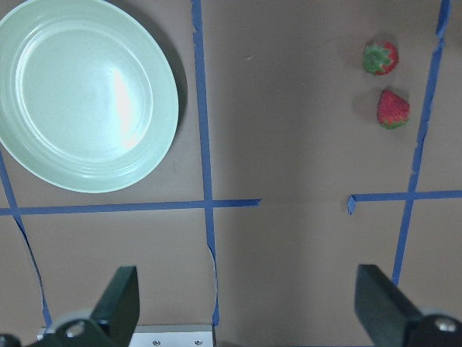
From the wrist camera's point of view, how high or low is the strawberry near (380, 61) relative to the gripper's aim?
a. 11.4 centimetres up
b. 11.4 centimetres down
a.
How far do I need to slide sideways to line up with the strawberry near (380, 61)?
a. 13.4 centimetres to the right
b. 13.4 centimetres to the left
a.
How far should I advance the hand so its fingertips are level with the strawberry near (380, 61)?
a. 21.0 centimetres
b. 11.8 centimetres
a.
